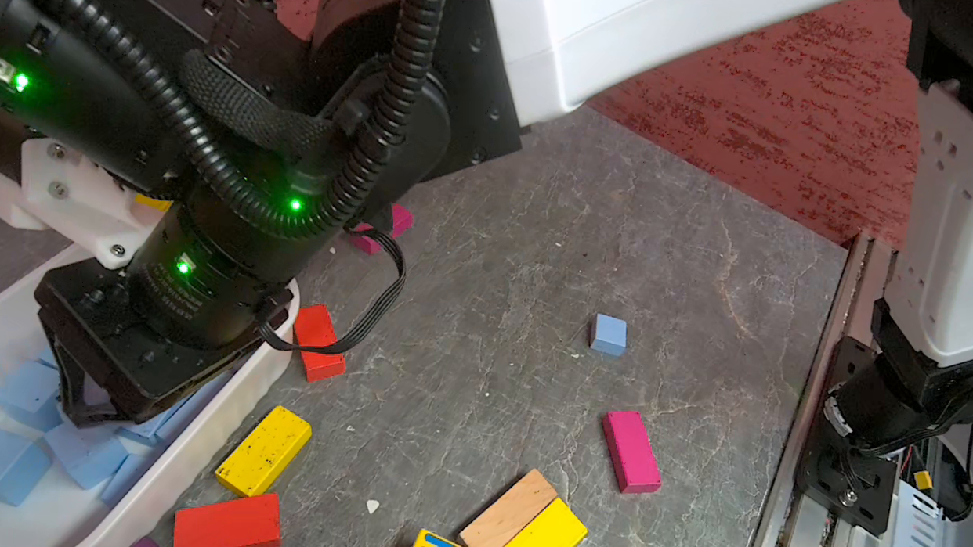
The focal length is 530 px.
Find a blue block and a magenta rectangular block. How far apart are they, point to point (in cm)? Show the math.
Blue block: at (1, 467), depth: about 31.1 cm
Magenta rectangular block: at (633, 457), depth: about 40.8 cm
Difference in the image plane: about 40.1 cm
Depth difference = 40.8 - 31.1 = 9.7 cm
Distance = sqrt(difference in the image plane^2 + depth difference^2) = sqrt(40.1^2 + 9.7^2) = 41.3 cm
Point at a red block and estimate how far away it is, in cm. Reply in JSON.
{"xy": [226, 529], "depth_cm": 32.9}
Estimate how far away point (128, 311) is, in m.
0.23
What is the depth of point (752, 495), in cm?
42.6
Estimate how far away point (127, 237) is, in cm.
24.5
